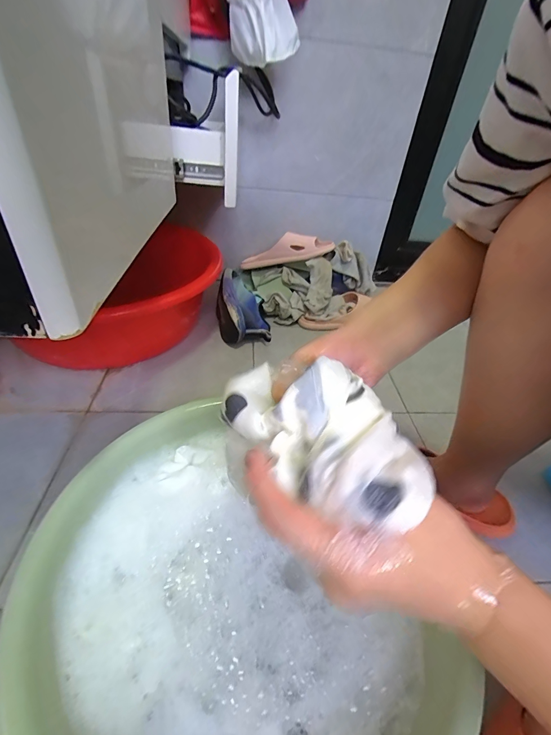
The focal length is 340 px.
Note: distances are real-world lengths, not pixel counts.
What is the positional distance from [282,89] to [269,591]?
0.94 metres

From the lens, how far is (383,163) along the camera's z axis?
893mm

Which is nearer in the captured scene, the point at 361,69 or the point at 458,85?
the point at 361,69

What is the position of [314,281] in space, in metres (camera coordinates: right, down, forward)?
(0.101, -0.222, 0.873)

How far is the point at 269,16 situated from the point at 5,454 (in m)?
0.89

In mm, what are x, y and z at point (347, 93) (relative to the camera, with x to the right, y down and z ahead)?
(171, -646, 797)

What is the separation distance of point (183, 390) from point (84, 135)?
0.50 m

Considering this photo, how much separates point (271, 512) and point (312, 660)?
0.705 feet

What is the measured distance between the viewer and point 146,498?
372 mm

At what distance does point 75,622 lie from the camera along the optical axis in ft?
0.96

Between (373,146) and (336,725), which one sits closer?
(336,725)

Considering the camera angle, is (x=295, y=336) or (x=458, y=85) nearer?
(x=295, y=336)

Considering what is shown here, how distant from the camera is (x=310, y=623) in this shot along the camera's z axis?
0.31 m

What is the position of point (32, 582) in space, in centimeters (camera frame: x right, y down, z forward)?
(-19.5, 17.3, 27.2)

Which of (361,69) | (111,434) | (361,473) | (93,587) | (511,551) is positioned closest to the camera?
(361,473)

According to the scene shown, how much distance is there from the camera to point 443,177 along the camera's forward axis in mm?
1061

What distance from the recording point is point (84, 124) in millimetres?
596

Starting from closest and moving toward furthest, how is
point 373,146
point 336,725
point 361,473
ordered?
point 361,473 < point 336,725 < point 373,146

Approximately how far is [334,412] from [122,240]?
637 mm

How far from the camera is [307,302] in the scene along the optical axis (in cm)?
85.9

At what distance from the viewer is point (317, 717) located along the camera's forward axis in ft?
0.85

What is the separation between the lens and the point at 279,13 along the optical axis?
24.73 inches
